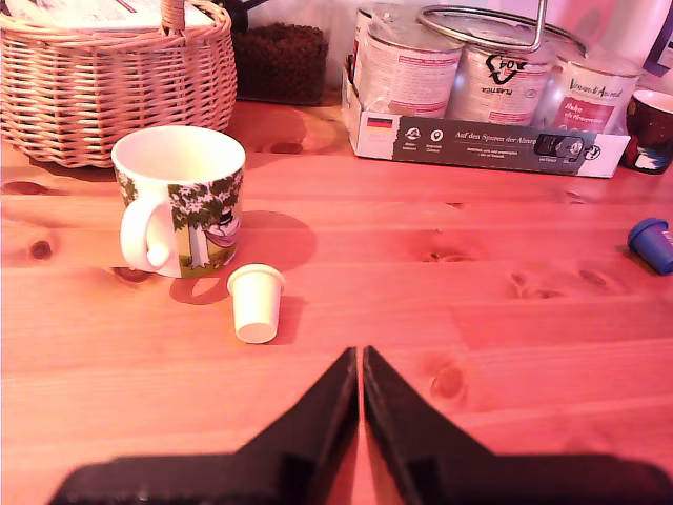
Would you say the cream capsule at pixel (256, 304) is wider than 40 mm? nope
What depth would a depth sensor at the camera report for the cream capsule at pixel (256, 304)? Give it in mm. about 285 mm
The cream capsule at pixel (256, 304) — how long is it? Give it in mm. about 49 mm
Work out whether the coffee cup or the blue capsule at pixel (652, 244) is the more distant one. the blue capsule
